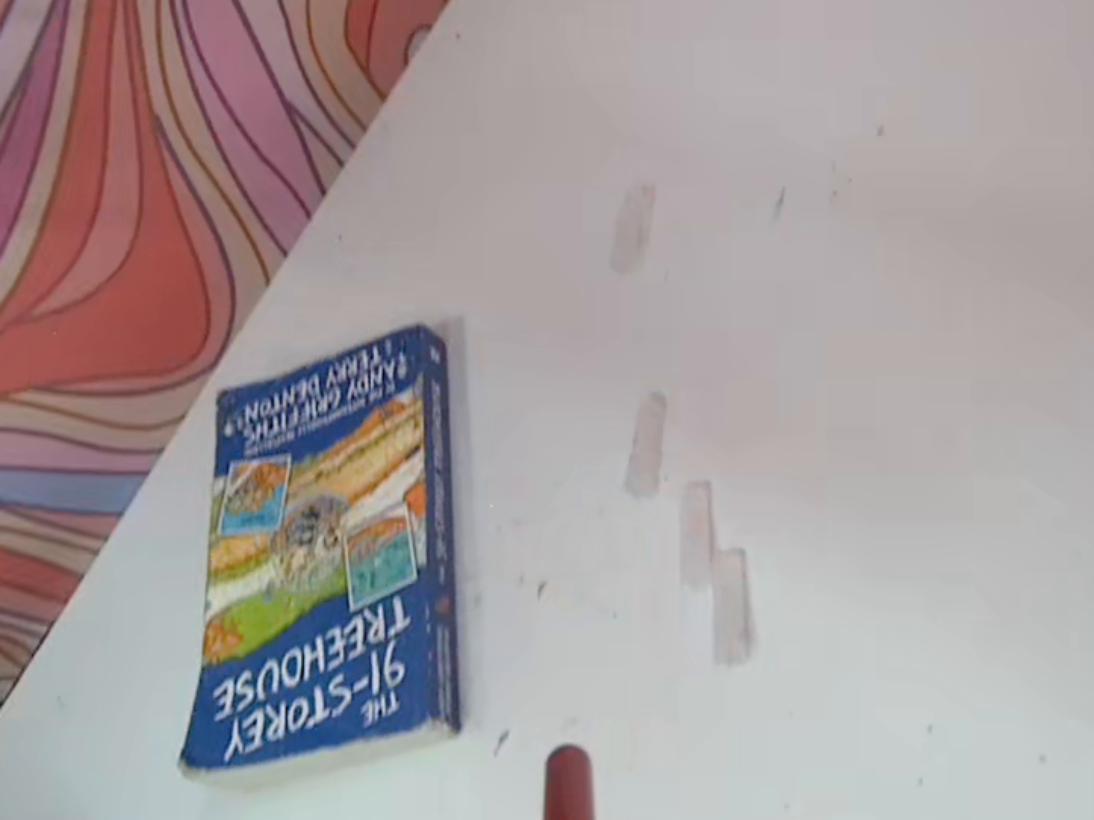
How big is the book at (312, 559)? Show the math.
Physical size ≈ 19.3 cm
Edge pixels: (305, 366), (321, 755)
Size in the image = √((321 − 305)² + (755 − 366)²) = 389 px
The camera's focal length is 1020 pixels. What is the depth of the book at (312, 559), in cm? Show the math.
Depth = focal length × physical size ÷ size in the image = 1020 × 19.3 ÷ 389 = 50.6 cm
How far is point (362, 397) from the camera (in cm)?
52.9
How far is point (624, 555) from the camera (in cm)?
44.7
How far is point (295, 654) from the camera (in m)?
0.482
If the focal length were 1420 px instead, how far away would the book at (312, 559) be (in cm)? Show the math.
Depth = focal length × physical size ÷ size in the image = 1420 × 19.3 ÷ 389 = 70.5 cm
